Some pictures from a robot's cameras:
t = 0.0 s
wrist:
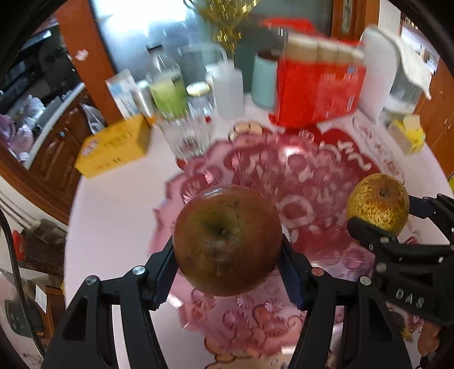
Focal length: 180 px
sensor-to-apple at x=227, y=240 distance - 75 mm
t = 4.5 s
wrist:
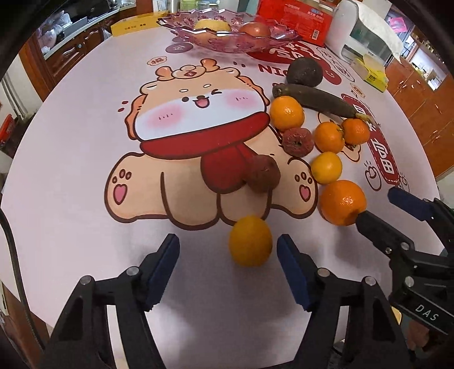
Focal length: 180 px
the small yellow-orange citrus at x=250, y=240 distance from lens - 110 mm
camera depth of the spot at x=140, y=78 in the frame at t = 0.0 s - 332 mm
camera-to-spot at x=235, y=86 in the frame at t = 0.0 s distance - 305 mm
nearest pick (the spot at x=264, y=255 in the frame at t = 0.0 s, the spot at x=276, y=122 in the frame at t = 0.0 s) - the spot at x=264, y=255 in the frame at t = 0.0 s
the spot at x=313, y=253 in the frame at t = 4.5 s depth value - 138 mm
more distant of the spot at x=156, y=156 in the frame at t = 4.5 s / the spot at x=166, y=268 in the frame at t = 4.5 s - the spot at x=156, y=156 in the frame at t = 4.5 s
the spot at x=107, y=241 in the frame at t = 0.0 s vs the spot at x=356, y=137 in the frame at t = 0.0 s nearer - the spot at x=107, y=241 in the frame at t = 0.0 s
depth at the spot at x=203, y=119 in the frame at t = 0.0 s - 353 mm
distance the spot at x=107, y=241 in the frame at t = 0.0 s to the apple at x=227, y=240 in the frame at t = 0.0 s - 275 mm
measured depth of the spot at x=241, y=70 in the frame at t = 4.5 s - 227 mm
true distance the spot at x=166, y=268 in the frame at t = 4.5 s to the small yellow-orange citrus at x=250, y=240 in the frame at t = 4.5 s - 56 mm
